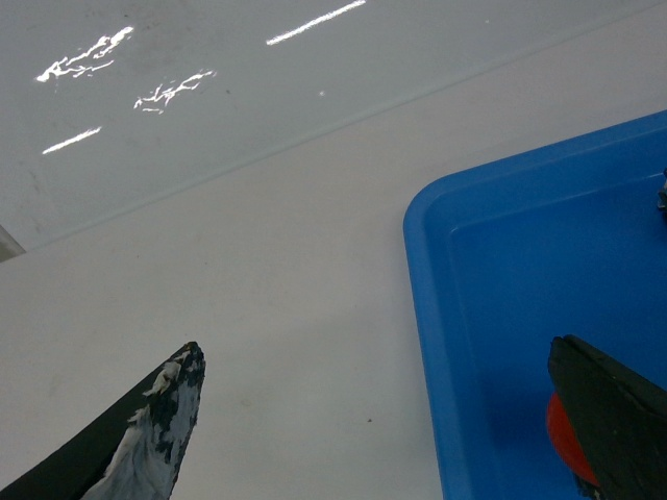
The surface at (x=104, y=147) sits 17.4 inches from the camera.
The surface at (x=270, y=433) sits 10.5 inches from the camera.
The surface at (x=418, y=135) sits 13.8 inches from the camera.
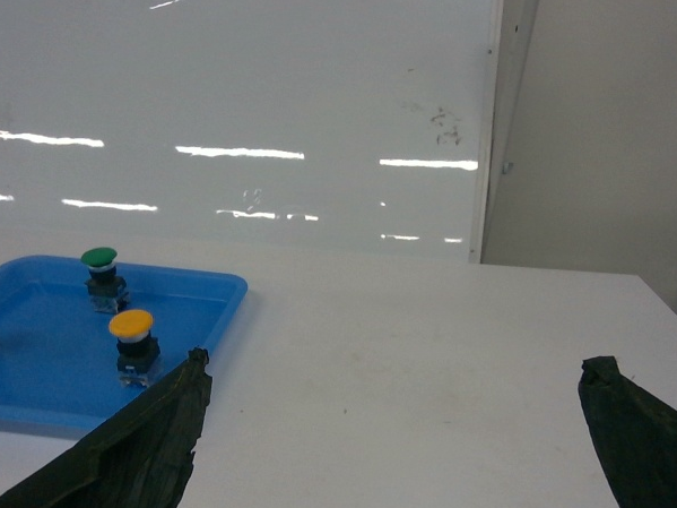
The surface at (x=457, y=19) sits 27.2 inches from the camera.
The surface at (x=601, y=339) sits 21.6 inches from the camera.
The surface at (x=439, y=10) sits 27.2 inches from the camera.
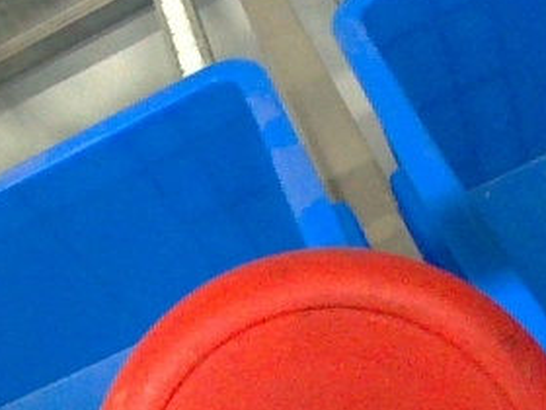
The surface at (x=533, y=225) sits 18.2 inches from the camera.
The surface at (x=71, y=287) sits 18.1 inches from the camera.
The surface at (x=209, y=289) sits 2.5 inches from the camera.
